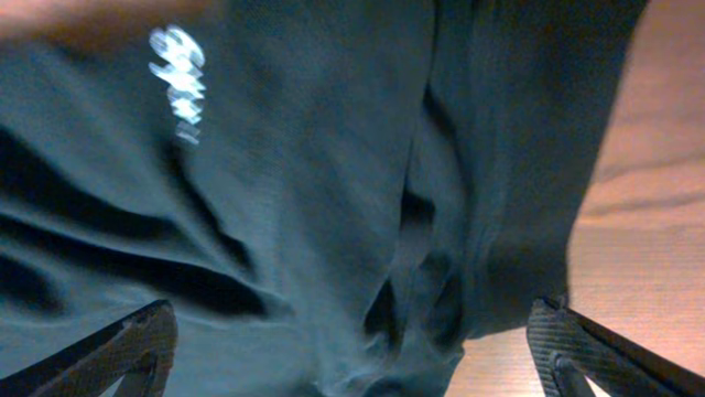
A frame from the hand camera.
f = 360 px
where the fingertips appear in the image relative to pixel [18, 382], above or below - Above.
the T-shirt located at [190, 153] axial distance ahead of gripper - 3.0 in.
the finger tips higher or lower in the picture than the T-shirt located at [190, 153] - Lower.
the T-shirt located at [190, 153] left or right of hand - Left.
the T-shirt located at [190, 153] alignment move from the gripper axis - Left: 2.7 in and up: 0.9 in.
